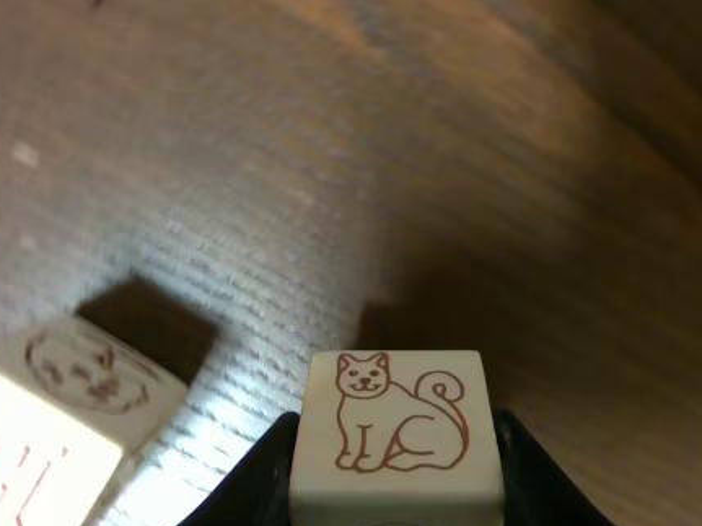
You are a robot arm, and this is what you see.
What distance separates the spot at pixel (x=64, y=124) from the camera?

11.2 centimeters

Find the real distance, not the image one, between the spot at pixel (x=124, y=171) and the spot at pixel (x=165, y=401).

4.8 centimeters

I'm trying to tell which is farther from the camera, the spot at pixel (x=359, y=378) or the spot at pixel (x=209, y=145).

The spot at pixel (x=209, y=145)

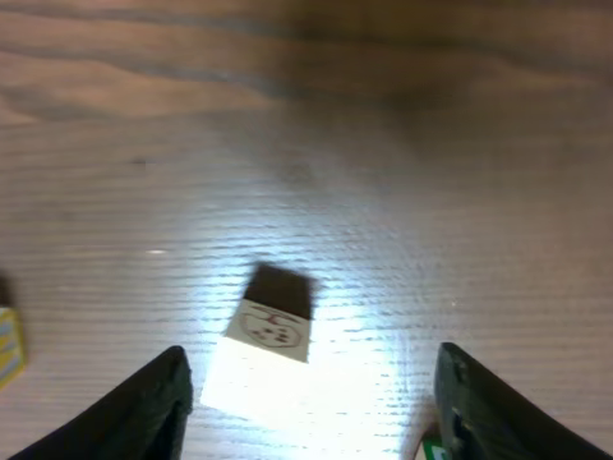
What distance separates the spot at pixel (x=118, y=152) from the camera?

15.3 centimeters

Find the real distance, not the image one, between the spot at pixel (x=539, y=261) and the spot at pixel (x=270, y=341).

10.3 centimeters

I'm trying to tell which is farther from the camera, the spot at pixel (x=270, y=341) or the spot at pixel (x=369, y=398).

The spot at pixel (x=369, y=398)

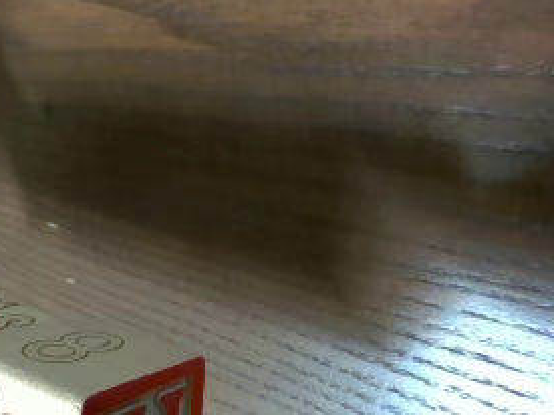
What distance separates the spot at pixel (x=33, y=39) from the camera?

18.1 centimeters

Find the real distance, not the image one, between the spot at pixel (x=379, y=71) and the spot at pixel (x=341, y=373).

6.0 centimeters

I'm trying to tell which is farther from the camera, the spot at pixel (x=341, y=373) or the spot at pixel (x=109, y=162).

The spot at pixel (x=109, y=162)

